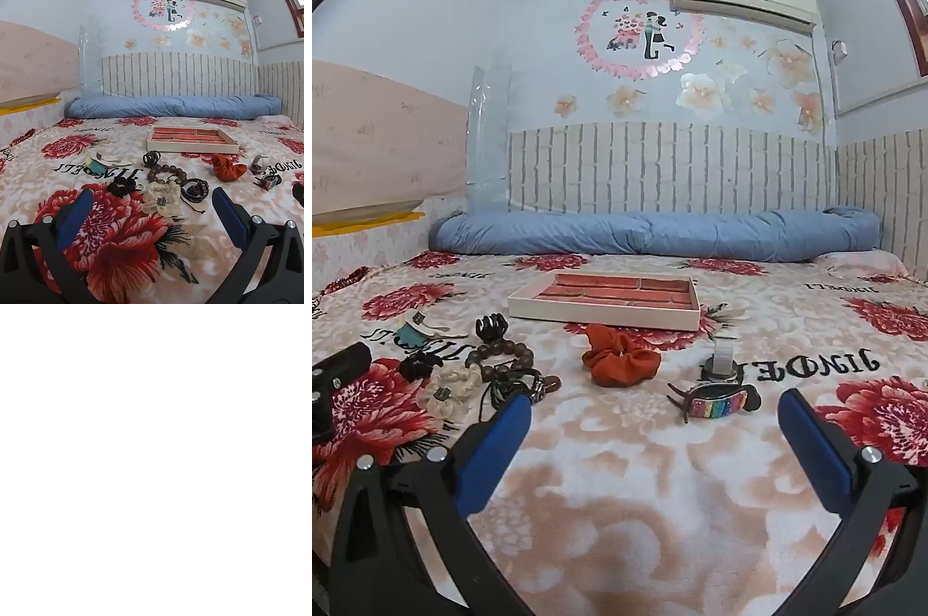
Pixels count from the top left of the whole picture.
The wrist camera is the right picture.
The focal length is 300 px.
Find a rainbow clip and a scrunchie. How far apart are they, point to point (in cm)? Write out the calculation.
Rainbow clip: at (718, 399), depth: about 26.0 cm
Scrunchie: at (620, 361), depth: about 31.5 cm
Offset across the image: about 9.8 cm
Depth offset = 31.5 - 26.0 = 5.5 cm
Total distance = sqrt(offset across the image^2 + depth offset^2) = sqrt(9.8^2 + 5.5^2) = 11.2 cm
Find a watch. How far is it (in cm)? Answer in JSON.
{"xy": [721, 361], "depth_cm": 31.3}
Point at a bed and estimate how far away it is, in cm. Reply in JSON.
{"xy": [652, 470], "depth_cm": 19.5}
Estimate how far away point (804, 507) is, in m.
0.152
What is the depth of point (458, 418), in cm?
22.6
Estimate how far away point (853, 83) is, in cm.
98.7
